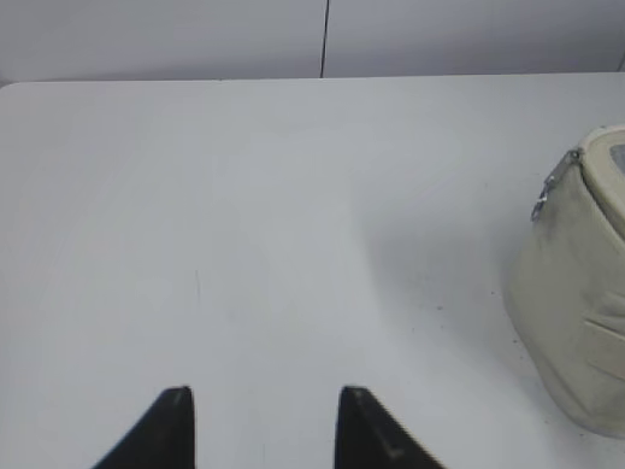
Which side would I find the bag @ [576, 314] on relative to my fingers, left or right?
right
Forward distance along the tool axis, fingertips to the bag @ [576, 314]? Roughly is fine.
about 0.23m
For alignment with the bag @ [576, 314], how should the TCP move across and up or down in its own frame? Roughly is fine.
0.19m right and 0.08m down
